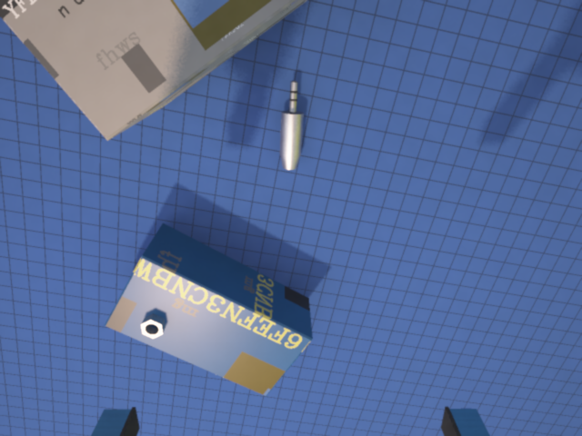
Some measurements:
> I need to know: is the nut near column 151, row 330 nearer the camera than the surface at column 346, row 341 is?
Yes
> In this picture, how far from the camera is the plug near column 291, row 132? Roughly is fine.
19 centimeters
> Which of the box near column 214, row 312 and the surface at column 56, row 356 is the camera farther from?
The surface at column 56, row 356
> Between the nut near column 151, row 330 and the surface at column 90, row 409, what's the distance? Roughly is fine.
12 centimeters
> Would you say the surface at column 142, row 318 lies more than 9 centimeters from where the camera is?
Yes
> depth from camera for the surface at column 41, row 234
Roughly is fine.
22 centimeters
